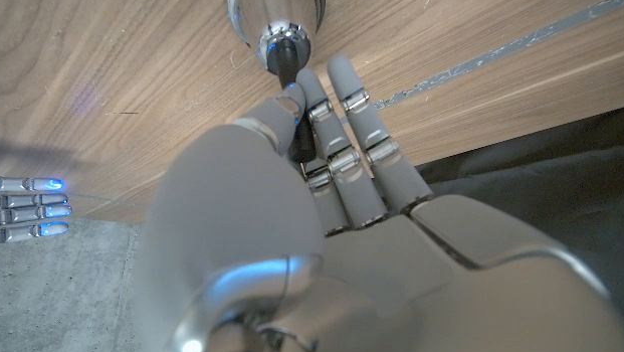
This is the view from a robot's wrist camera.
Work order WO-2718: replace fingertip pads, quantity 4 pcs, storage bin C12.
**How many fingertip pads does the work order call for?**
The work order calls for 4 pcs.

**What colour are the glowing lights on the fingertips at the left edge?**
Blue.

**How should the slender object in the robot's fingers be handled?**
Keep a gentle but steady grip on it so that it doesn't slip or get bent.

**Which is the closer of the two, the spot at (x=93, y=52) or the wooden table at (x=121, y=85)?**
The spot at (x=93, y=52)

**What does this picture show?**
A grey robotic hand holds a dark, slender object over a wood-grain surface, with the fingertips of another robotic hand visible at the left edge.

